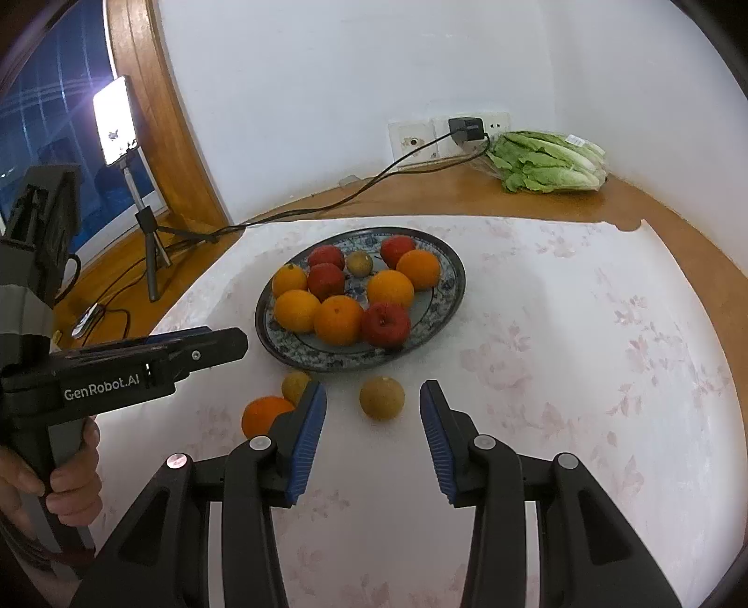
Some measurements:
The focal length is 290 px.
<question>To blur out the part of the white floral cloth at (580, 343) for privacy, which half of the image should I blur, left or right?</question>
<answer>right</answer>
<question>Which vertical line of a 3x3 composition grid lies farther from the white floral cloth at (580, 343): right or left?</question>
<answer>left</answer>
